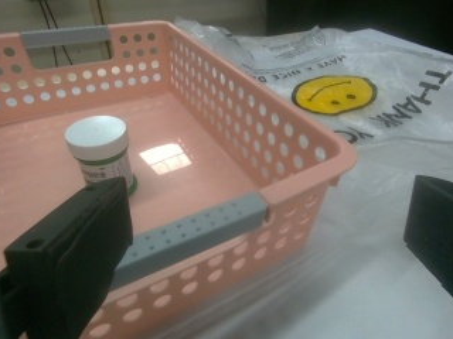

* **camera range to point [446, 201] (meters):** 0.07
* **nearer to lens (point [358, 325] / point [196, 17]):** point [358, 325]
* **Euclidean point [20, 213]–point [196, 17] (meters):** 1.62
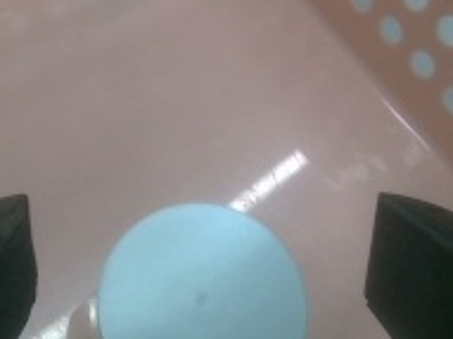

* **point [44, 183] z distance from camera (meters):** 0.16
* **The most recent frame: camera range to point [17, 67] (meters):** 0.17
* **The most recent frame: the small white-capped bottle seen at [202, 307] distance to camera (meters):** 0.10
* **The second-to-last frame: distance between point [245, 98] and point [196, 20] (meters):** 1.59
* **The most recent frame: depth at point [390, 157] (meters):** 0.18
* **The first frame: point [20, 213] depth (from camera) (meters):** 0.23
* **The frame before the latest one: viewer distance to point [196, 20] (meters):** 1.63
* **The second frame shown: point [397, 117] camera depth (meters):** 0.19
